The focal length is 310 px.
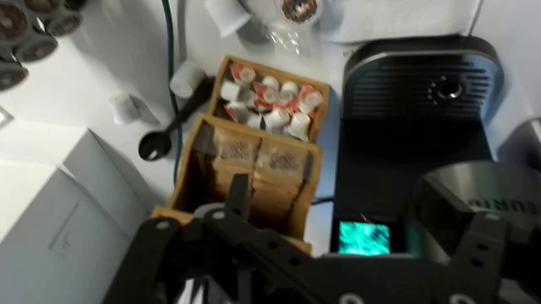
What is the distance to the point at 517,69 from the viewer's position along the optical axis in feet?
1.359

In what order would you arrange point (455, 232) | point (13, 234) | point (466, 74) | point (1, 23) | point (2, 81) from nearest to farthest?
point (455, 232)
point (1, 23)
point (2, 81)
point (466, 74)
point (13, 234)

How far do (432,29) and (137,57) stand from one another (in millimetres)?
441

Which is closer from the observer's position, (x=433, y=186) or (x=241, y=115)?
(x=433, y=186)

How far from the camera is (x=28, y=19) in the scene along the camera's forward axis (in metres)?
0.334

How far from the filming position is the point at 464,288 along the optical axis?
7.3 centimetres

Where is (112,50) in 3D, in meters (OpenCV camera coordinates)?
(-0.264, -0.171, 0.512)

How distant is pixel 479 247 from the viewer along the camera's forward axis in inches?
3.59

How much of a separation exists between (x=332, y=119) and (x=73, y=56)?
46.2 centimetres

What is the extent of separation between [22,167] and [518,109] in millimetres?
927

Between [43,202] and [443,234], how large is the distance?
0.745 m

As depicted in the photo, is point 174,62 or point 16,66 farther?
point 174,62

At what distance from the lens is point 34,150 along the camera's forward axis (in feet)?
2.214

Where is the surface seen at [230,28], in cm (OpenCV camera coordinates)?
(-5.3, -15.7, 39.0)

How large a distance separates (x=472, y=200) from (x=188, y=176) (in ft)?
0.998

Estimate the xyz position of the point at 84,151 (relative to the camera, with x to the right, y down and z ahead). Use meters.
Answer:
(-0.430, -0.004, 0.708)

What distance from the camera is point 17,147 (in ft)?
2.238

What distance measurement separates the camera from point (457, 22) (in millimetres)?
375

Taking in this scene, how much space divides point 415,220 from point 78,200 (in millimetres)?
738

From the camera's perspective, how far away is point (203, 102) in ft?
1.785

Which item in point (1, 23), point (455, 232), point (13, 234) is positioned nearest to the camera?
point (455, 232)

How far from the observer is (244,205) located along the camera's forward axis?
13.0 cm
